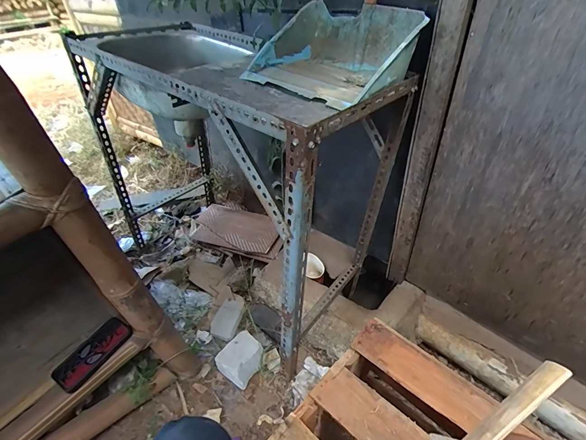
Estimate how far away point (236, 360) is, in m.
0.928
